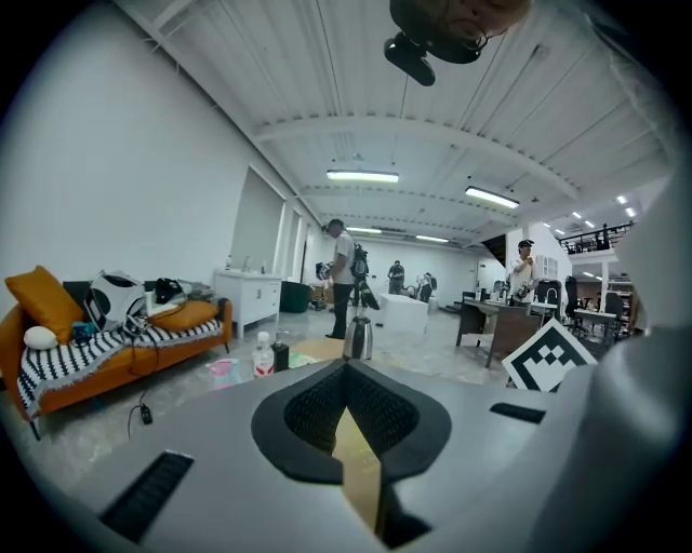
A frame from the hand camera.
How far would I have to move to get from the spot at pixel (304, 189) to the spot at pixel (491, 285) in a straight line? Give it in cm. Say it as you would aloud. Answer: Six hundred eighty-one centimetres
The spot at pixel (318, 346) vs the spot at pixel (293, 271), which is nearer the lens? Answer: The spot at pixel (318, 346)
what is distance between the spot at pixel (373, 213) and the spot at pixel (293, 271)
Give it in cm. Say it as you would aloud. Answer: Two hundred ninety-five centimetres
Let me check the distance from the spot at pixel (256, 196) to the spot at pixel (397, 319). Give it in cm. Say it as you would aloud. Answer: Three hundred forty centimetres
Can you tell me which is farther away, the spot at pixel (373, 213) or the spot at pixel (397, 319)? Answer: The spot at pixel (373, 213)
